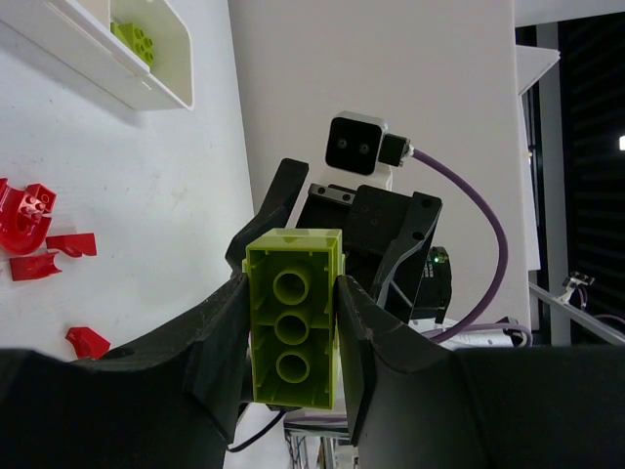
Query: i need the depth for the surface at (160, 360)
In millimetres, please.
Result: 68 millimetres
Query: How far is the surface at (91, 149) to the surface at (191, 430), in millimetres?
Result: 337 millimetres
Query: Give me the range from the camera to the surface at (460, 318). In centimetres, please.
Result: 79.3 centimetres
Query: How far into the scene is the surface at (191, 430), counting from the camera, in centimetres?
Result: 7.1 centimetres
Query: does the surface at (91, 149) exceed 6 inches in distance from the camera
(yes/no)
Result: yes
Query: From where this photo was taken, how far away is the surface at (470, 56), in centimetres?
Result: 73.0 centimetres
